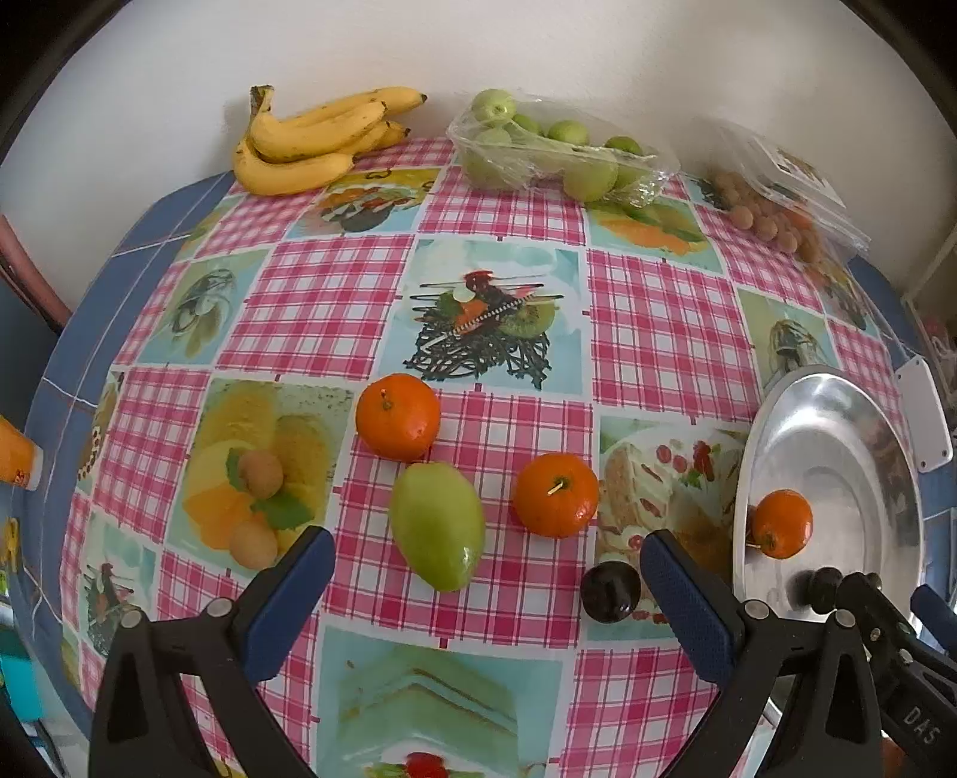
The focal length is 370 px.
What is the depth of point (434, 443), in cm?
17.9
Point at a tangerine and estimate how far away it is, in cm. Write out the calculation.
Pixel: (396, 412)
Endpoints: (389, 458), (405, 373)
Size in pixels = √((405 - 389)² + (458 - 373)²) = 86 px
True size ≈ 3.8 cm
Distance = focal length × true size / size in pixels = 370 × 3.8 / 86 = 16.3 cm
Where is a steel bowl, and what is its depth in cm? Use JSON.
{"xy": [792, 438], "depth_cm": 17.2}
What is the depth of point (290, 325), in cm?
21.1
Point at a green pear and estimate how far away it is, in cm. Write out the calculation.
Pixel: (436, 517)
Endpoints: (391, 526), (484, 526)
Size in pixels = 484 - 391 = 93 px
True size ≈ 3.6 cm
Distance = focal length × true size / size in pixels = 370 × 3.6 / 93 = 14.3 cm
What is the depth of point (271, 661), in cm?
6.1
